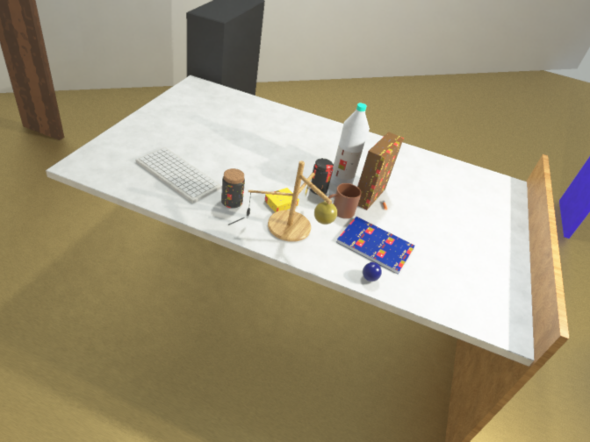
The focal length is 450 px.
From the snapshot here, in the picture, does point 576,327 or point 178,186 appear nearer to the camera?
point 178,186

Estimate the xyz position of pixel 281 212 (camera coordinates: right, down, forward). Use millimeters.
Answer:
(-44, -28, 1486)

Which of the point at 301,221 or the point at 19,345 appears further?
the point at 19,345

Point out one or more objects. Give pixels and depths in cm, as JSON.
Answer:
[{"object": "ball", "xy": [371, 272], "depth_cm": 129.9}, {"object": "keyboard", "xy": [179, 174], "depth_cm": 154.9}, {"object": "box", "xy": [378, 168], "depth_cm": 147.2}]

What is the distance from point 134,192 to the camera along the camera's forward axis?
1.472 metres

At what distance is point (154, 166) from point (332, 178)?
0.635m

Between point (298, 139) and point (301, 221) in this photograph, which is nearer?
point (301, 221)

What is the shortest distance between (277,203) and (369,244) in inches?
12.76

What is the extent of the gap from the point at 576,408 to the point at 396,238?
116.8 centimetres

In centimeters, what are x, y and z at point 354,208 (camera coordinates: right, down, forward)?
(19.7, -4.3, 151.4)

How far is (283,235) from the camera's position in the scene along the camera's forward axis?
1.406 meters

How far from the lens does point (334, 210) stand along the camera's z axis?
1243 mm

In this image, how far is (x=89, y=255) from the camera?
2.091m

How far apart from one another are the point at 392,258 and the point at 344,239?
0.511 ft

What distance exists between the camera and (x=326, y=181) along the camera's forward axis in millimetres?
1566

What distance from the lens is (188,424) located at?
159.4cm

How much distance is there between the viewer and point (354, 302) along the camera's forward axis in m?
2.125

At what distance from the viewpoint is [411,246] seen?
145.8cm
